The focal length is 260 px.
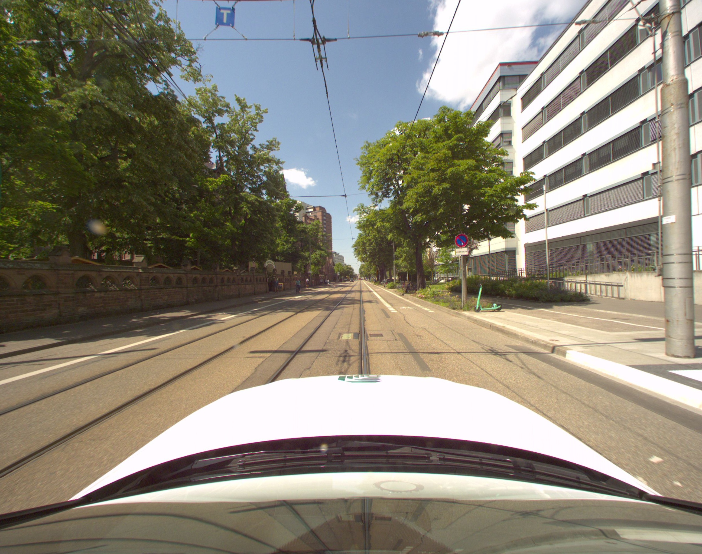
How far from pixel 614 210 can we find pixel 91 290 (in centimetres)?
2922

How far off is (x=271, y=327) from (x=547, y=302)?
510 inches

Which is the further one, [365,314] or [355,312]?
[355,312]

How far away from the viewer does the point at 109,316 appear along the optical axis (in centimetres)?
1146

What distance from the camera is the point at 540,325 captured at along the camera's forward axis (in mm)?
7680

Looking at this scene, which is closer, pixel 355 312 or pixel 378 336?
pixel 378 336

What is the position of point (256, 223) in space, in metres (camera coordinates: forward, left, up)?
(28.58, 10.81, 5.63)

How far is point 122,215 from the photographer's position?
55.0 ft

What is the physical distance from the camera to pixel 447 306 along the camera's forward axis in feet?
43.0

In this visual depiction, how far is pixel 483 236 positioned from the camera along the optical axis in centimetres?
1344

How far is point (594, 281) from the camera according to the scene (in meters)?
14.3

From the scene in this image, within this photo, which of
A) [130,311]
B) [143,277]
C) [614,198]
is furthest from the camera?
[614,198]

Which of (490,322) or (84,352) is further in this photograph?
(490,322)

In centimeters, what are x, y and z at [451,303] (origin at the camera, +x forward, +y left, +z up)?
(1302, -472, -135)

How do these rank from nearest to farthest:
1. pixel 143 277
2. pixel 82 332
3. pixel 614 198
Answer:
pixel 82 332, pixel 143 277, pixel 614 198

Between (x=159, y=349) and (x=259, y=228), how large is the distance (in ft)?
78.2

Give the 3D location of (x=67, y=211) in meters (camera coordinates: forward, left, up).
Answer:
(13.95, 15.35, 3.34)

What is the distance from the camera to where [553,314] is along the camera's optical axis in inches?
384

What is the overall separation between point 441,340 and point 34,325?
43.0 ft

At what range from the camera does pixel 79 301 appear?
10.3 m

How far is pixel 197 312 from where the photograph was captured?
45.4ft

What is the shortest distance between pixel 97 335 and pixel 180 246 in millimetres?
19008

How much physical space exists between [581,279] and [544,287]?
318cm
